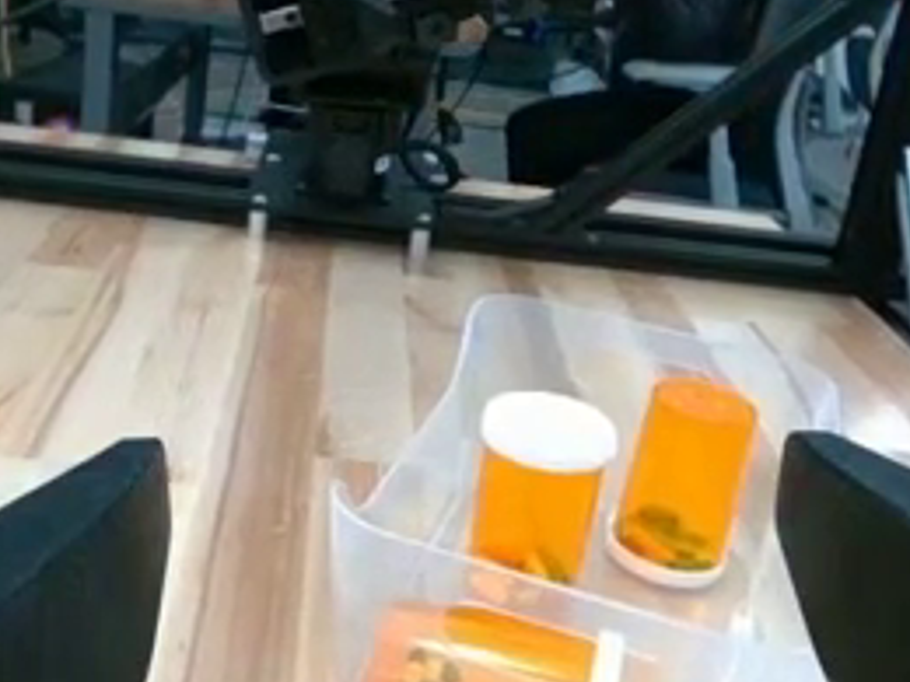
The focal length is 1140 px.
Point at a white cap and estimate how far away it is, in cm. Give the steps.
Location: (551, 431)
Edges: (481, 416), (617, 450)
Span in pixels = √((617 − 481)² + (450 − 416)²) = 140 px
Physical span ≈ 4.7 cm
Depth = focal length × physical span / span in pixels = 1140 × 4.7 / 140 = 38.3 cm
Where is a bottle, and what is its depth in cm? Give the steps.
Location: (666, 529)
Edges: (655, 583), (719, 383)
Span in pixels = √((719 − 655)² + (583 − 383)²) = 210 px
Physical span ≈ 8.1 cm
Depth = focal length × physical span / span in pixels = 1140 × 8.1 / 210 = 44.0 cm
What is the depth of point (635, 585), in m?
0.436
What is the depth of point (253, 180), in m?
0.791
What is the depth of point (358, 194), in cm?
78.4
